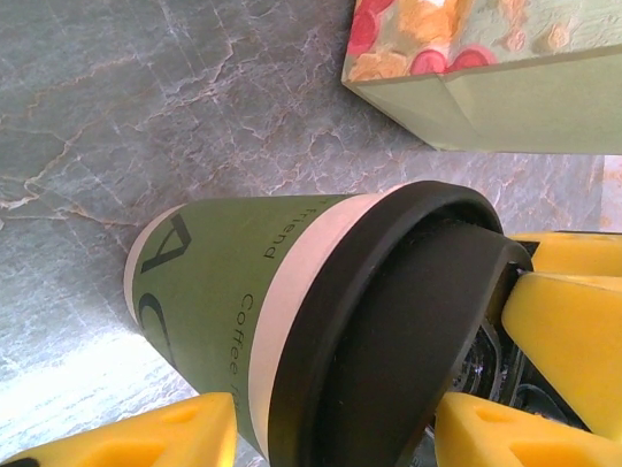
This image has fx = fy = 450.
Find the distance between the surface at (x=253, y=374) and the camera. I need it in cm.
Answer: 9.5 centimetres
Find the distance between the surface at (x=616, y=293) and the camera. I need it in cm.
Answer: 9.1 centimetres
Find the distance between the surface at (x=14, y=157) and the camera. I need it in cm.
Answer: 14.3 centimetres
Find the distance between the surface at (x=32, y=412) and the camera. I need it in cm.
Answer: 15.6 centimetres
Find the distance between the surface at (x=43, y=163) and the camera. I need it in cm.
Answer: 14.9 centimetres
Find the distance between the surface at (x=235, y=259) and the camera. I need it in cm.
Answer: 11.3 centimetres
